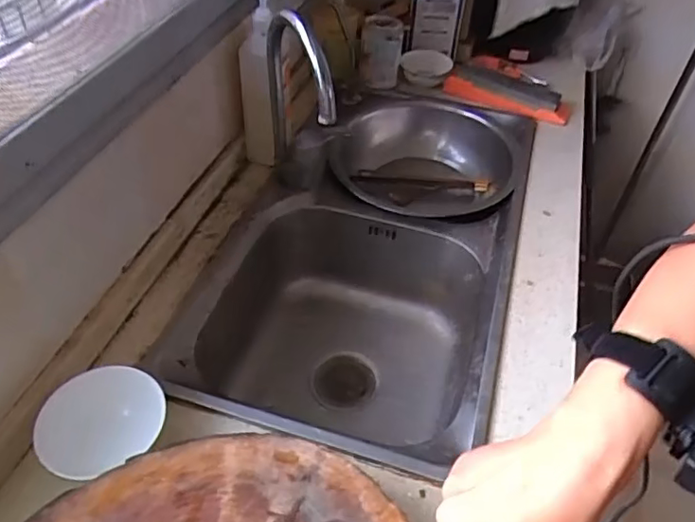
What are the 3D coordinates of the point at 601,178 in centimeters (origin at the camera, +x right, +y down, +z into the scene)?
(66.5, -21.5, 152.3)

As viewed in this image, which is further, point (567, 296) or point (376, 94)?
point (376, 94)

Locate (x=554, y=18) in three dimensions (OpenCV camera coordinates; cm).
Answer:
(42.9, -50.3, 120.8)

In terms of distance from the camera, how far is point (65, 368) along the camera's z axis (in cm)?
63.8

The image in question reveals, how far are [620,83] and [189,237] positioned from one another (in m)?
1.101

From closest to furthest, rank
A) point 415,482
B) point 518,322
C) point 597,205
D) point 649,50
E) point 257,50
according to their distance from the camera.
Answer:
point 415,482, point 518,322, point 257,50, point 649,50, point 597,205

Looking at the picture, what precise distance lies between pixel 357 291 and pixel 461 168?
33.8cm

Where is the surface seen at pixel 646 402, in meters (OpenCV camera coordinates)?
(0.161, 0.076, 0.313)

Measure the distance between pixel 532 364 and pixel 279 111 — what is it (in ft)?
1.675

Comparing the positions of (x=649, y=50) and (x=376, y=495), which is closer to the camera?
(x=376, y=495)

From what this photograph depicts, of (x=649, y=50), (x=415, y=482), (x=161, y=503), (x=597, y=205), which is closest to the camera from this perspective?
(x=161, y=503)

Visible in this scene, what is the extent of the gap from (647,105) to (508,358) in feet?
3.413

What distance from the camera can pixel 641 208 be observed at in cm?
158.6

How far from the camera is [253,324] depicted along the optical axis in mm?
951

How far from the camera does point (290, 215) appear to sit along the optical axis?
918 millimetres

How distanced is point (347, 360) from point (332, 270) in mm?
152

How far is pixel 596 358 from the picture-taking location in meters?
0.349

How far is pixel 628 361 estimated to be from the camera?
330 mm

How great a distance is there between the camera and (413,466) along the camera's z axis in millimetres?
603

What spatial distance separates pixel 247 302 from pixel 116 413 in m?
0.351

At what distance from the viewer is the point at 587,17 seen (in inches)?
49.48

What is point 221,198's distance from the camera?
0.902 meters
